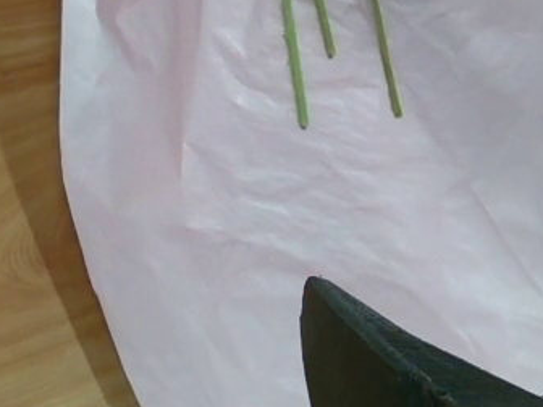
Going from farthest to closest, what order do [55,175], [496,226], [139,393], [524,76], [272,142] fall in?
[524,76] → [496,226] → [272,142] → [55,175] → [139,393]

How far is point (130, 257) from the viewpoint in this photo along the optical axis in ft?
1.147

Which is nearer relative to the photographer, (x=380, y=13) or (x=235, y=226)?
(x=235, y=226)

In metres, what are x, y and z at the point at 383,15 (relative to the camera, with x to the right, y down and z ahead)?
(0.073, -0.126, 0.488)

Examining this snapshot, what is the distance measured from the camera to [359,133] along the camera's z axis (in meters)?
0.454

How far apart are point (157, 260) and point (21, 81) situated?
12.6 cm

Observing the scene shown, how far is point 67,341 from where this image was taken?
1.113ft

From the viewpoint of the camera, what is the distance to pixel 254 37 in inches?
17.08

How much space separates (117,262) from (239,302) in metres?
0.073

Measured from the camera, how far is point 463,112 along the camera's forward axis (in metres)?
0.492

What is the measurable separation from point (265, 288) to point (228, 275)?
23 mm

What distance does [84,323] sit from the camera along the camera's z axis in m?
0.346

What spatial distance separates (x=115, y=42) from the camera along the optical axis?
0.333 m

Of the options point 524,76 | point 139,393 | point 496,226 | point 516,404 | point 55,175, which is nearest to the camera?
point 516,404

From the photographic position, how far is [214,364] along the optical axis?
0.360 meters

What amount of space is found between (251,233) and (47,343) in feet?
0.426

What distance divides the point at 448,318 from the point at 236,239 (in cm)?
13.8

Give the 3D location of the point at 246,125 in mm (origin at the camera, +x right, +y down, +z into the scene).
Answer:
(-16, -47, 420)

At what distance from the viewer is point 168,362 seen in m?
0.346

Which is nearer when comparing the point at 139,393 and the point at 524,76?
the point at 139,393

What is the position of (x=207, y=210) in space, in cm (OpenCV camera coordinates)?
(-3.6, 0.4, 38.9)

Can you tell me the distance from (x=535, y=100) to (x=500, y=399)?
17.96 inches

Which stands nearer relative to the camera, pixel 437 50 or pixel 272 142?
pixel 272 142
